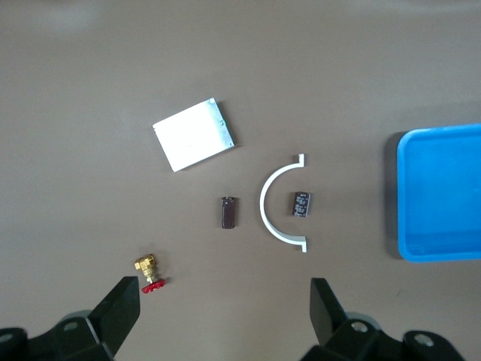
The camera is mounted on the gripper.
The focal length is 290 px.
To bring the tool in line with the white curved plastic clip seen at [293, 240], nudge it right.
The forward offset of the white curved plastic clip seen at [293, 240] from the gripper's fingertips along the gripper's axis is 42 centimeters.
